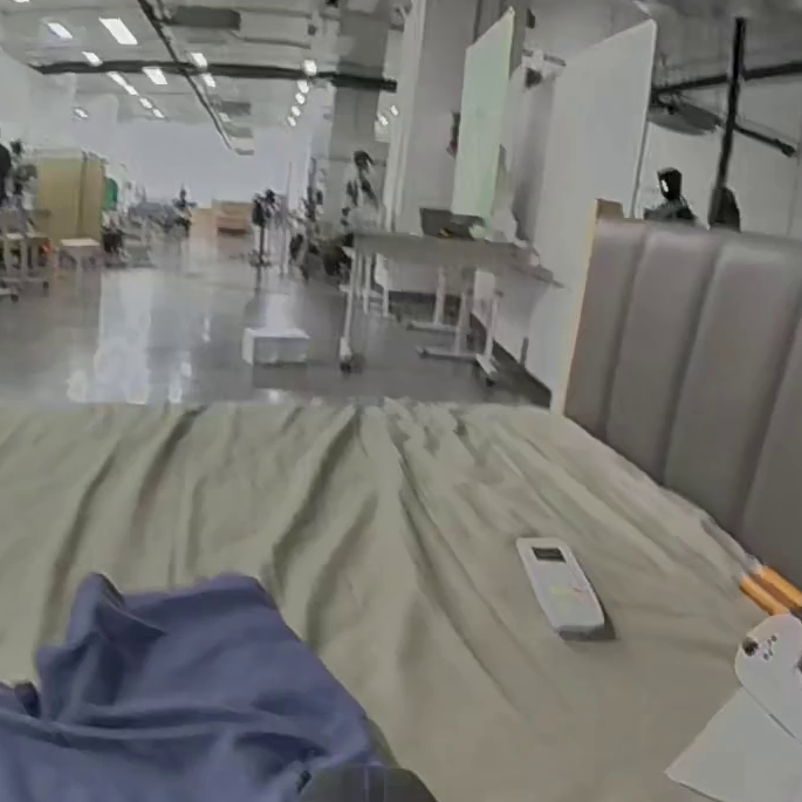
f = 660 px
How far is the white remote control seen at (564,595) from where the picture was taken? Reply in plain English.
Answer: It's roughly 54.7 centimeters from the lens.
